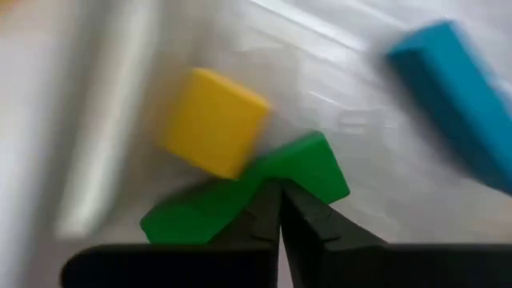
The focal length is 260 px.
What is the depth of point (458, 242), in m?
0.132
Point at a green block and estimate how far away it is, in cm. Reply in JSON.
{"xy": [241, 192], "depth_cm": 10.8}
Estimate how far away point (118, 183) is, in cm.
12.5
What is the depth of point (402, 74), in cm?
10.6
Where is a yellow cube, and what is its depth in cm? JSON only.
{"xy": [214, 120], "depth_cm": 8.9}
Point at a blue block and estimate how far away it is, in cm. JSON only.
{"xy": [460, 92], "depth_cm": 8.9}
